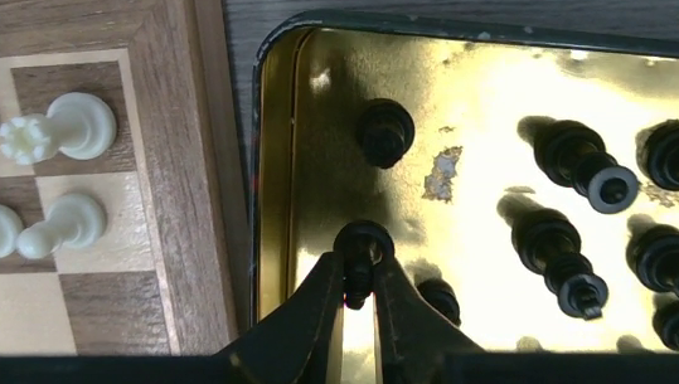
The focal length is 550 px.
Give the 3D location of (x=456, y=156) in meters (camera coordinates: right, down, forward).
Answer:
(0.036, -0.011, 0.166)

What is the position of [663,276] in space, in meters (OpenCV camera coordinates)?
(0.096, 0.025, 0.156)

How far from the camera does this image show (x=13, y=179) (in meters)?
0.16

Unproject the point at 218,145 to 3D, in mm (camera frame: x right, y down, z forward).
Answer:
(-34, -13, 156)

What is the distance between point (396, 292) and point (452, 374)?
7.6 cm

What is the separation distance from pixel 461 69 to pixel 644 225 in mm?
76

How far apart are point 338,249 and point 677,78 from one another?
10.9 centimetres

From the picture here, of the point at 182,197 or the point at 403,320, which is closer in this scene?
the point at 403,320

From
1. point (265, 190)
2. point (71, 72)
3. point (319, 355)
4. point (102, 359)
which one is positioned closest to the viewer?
point (102, 359)

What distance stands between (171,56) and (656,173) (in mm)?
140

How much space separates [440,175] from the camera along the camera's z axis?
6.60 inches

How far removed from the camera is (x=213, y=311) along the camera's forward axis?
0.16 meters

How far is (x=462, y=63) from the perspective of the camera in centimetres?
15.7

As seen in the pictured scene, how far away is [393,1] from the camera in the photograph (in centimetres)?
15.9

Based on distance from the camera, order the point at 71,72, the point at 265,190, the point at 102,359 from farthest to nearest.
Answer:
the point at 71,72, the point at 265,190, the point at 102,359

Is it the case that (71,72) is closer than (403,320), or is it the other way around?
(403,320)

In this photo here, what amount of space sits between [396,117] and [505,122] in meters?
0.03

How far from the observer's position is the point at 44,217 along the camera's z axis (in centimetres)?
16.1

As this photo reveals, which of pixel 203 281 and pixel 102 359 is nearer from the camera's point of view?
pixel 102 359

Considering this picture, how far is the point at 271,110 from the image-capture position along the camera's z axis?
5.09 inches

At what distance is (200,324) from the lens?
0.17 metres

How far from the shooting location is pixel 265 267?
13.7 centimetres

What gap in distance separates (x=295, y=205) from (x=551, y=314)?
9.2cm
